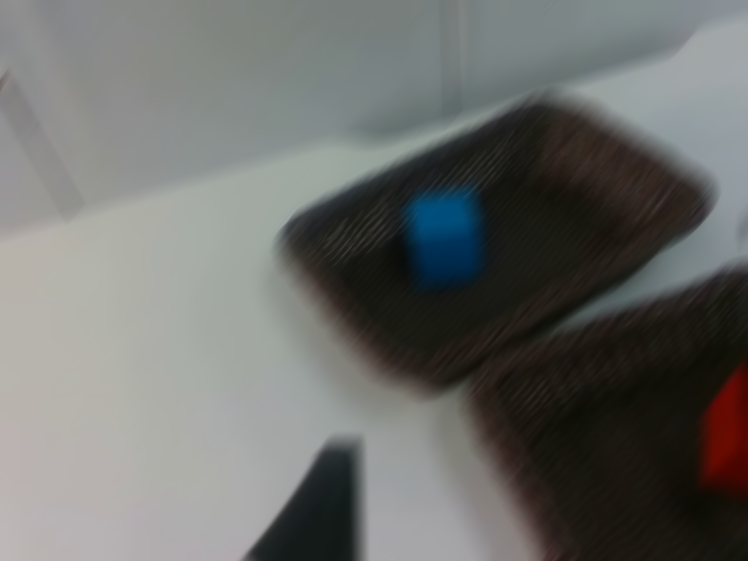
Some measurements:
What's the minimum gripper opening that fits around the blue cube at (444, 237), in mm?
50 millimetres.
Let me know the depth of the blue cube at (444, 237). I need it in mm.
529 millimetres.
